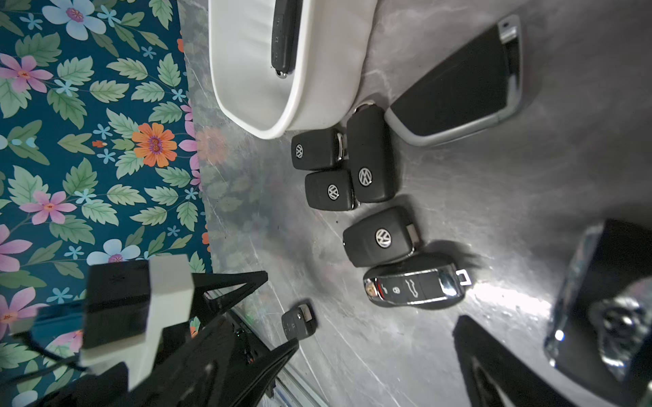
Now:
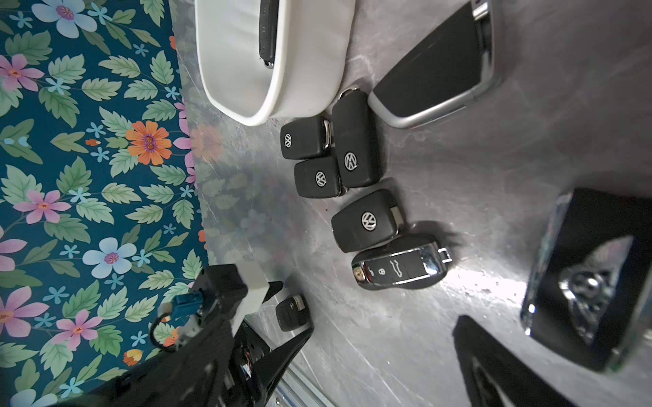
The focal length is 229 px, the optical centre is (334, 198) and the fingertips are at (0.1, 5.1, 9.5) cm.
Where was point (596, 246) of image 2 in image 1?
[630, 282]
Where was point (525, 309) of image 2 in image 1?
[549, 337]
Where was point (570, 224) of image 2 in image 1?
[601, 257]
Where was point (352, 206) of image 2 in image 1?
[366, 221]
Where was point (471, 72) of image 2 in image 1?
[496, 96]
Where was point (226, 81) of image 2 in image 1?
[238, 90]
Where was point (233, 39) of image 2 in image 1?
[245, 48]
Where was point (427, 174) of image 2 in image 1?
[445, 193]
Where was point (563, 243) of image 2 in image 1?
[594, 276]
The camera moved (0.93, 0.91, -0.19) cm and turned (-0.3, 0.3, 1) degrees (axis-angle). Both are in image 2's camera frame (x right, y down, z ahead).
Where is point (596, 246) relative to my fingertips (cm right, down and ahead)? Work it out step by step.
Match in image 1: (630, 282)
Lens distortion: small
Without the rotation = (630, 282) rotated by (0.3, -0.3, -1) degrees = (628, 275)
Shift in x = 628 - 596 = 32 px
Pixels from centre = 628 - 334 = 294 px
Depth = (focal length × move right - pixels from centre × move ahead) / shift = (229 × 0.93 - 294 × (-0.19)) / 32 = (212.97 - (-55.86)) / 32 = 268.83 / 32 = 8.4 cm
Right of the camera = (x - centre x) × depth / focal length = (596 - 334) × 8.4 / 229 = 9.6 cm
Down from the camera = (y - centre y) × depth / focal length = (246 - 198) × 8.4 / 229 = 1.8 cm
Offset = (right, down, depth) - fingertips = (9.6, 1.8, 8.4) - (0.1, 5.1, 9.5) = (9.5, -3.3, -1.1) cm
Would the fingertips close on that exact spot? no
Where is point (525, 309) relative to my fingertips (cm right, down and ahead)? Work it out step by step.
Match in image 1: (549, 337)
Lens distortion: small
Without the rotation = (549, 337) rotated by (0.3, -0.3, -1) degrees = (548, 331)
Shift in x = 548 - 525 = 23 px
Pixels from centre = 548 - 334 = 214 px
Depth = (focal length × move right - pixels from centre × move ahead) / shift = (229 × 0.93 - 214 × (-0.19)) / 23 = (212.97 - (-40.66)) / 23 = 253.63 / 23 = 11.0 cm
Right of the camera ≈ 9.2 cm
Down from the camera ≈ 5.0 cm
Offset = (right, down, depth) - fingertips = (9.2, 5.0, 11.0) - (0.1, 5.1, 9.5) = (9.1, -0.1, 1.5) cm
Would the fingertips close on that exact spot? no
